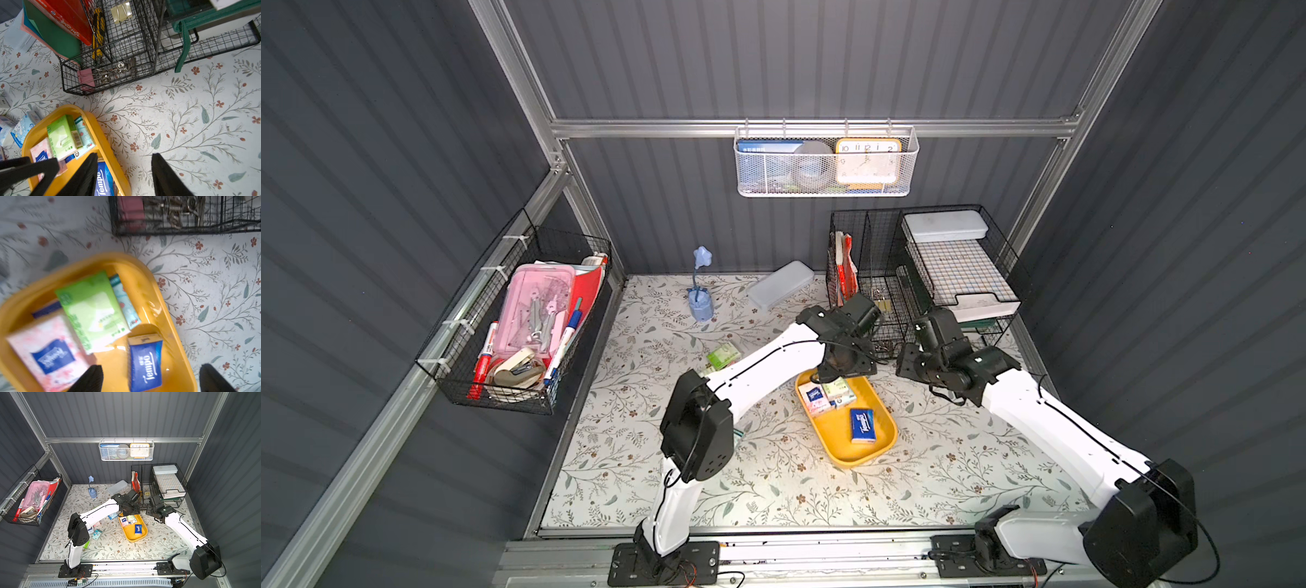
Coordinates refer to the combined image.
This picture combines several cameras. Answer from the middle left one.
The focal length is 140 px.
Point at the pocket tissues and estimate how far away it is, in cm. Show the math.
Location: (94, 310)
Endpoints: (80, 280), (107, 345)
Apparent span = sqrt((107 - 80)^2 + (345 - 280)^2) = 70 px
Actual span: about 7.0 cm
Distance = focal length * actual span / apparent span = 140 * 7.0 / 70 = 14.0 cm
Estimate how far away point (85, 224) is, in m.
0.183
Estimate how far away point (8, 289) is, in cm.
16.9
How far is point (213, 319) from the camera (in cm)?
27.6
